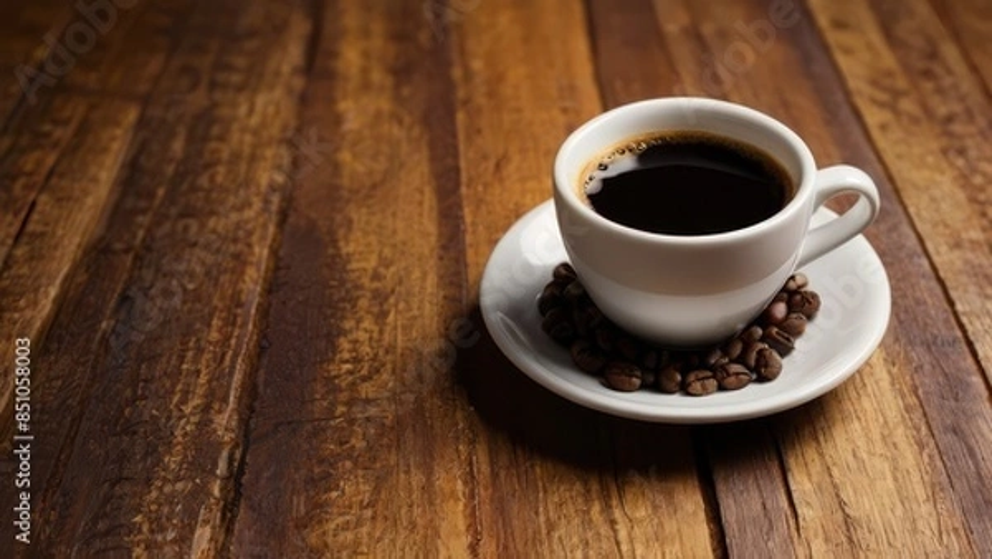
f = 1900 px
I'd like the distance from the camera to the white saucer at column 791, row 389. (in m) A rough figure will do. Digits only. 0.64
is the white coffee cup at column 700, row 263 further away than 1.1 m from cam No
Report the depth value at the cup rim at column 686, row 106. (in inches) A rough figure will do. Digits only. 27
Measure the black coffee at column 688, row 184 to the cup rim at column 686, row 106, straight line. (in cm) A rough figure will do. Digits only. 3
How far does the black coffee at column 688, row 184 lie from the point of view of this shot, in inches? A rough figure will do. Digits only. 27
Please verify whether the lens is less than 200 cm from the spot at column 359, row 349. Yes
